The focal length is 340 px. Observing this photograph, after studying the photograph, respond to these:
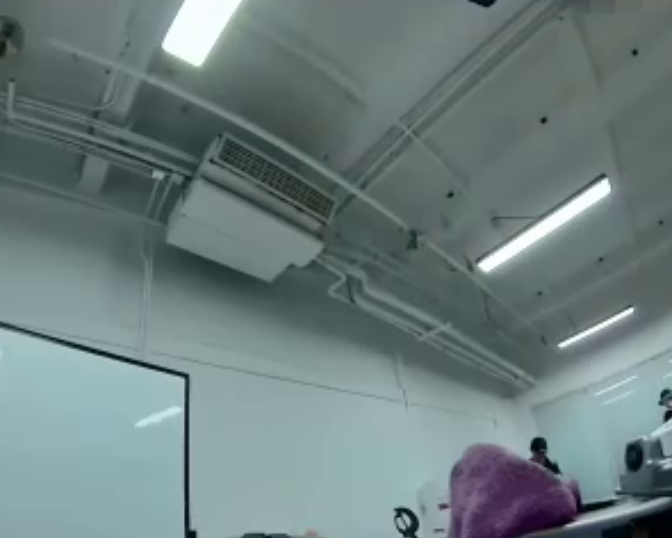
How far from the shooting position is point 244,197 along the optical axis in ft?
6.972

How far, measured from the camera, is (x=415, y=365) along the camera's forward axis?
3.812 metres

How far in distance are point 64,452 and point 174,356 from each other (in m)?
1.244

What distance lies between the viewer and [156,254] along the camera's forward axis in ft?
7.481

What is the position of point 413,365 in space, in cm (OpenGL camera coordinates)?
(88.9, -104.4, -377.4)

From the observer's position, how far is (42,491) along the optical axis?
559mm

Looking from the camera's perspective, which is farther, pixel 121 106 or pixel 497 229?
pixel 497 229

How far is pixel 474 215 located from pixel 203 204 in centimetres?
270.0

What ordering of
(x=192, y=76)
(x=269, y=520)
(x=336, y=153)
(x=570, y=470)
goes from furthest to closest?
1. (x=570, y=470)
2. (x=336, y=153)
3. (x=192, y=76)
4. (x=269, y=520)

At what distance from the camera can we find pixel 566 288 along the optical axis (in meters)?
4.830

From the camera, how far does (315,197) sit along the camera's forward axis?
7.509ft

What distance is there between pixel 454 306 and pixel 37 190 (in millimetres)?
4624

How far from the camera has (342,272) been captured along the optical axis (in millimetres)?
2703

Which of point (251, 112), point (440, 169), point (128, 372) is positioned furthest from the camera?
point (440, 169)

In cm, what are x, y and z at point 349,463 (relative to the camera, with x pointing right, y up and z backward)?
(15.4, -146.0, -235.8)

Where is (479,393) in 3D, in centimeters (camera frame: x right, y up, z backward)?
(210.1, -166.0, -465.1)

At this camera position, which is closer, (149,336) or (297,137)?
(149,336)

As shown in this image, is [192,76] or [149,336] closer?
[149,336]

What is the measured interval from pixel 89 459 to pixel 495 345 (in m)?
5.368

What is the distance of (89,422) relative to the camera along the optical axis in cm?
78.1

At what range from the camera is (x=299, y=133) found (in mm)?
2529

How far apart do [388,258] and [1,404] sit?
9.898ft

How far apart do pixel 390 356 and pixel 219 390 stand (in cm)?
206.8
